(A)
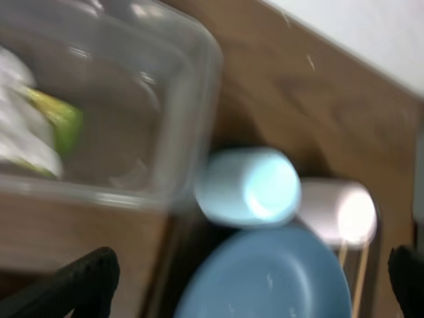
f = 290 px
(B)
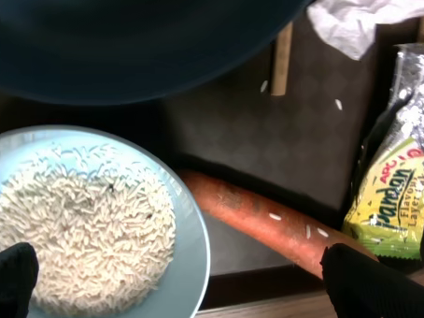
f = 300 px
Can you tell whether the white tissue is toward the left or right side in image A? left
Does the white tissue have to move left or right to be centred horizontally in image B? left
